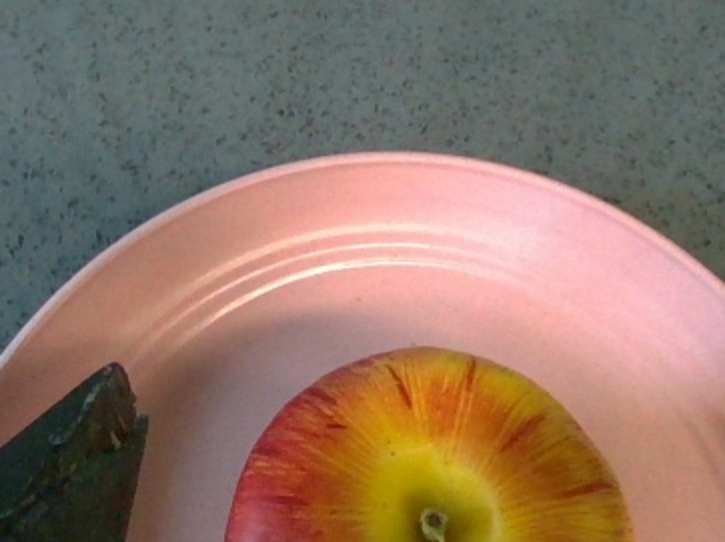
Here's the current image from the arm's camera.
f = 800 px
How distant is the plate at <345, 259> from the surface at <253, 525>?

9.7 centimetres

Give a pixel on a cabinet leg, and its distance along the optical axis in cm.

cabinet leg not found

